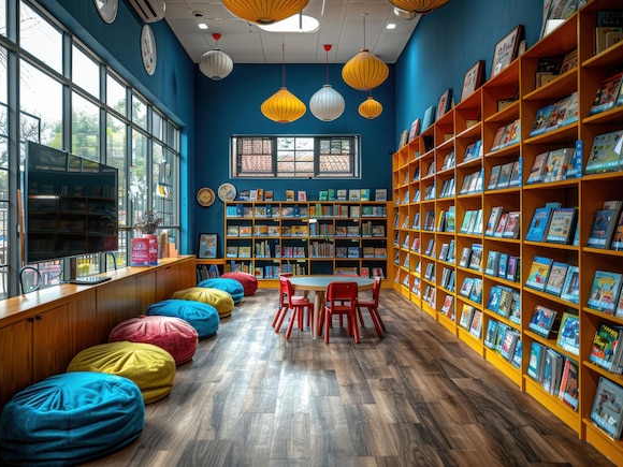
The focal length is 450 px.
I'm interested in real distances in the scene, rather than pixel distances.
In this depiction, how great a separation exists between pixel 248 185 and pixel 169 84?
271 centimetres

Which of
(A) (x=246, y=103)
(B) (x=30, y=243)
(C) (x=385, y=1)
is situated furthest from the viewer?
(A) (x=246, y=103)

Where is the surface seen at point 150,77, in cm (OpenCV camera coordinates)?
(-234, -227, 647)

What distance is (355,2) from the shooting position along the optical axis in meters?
6.76

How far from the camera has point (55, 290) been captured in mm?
3521

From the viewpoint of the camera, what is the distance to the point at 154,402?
3.21 meters

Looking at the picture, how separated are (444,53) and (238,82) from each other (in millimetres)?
4587

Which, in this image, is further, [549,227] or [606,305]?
[549,227]

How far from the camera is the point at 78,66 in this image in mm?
4664

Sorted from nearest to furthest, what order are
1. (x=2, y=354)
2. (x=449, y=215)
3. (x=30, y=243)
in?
(x=2, y=354), (x=30, y=243), (x=449, y=215)

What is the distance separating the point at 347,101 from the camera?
371 inches

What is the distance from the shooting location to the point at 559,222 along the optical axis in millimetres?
3139

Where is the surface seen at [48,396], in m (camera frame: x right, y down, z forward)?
(-1.47, 0.92, 2.48)

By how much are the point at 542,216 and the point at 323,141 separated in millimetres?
6645

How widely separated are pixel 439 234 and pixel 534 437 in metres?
3.72

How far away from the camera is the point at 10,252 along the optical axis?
3470 millimetres

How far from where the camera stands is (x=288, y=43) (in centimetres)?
830

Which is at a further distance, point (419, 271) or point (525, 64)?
point (419, 271)

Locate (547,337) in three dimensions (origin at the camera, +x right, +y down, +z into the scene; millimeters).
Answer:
(1681, 743, 3205)

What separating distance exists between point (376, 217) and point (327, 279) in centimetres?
376

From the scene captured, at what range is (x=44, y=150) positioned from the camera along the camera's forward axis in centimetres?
320

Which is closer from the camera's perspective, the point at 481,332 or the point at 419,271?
the point at 481,332

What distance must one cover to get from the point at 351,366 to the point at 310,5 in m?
5.55
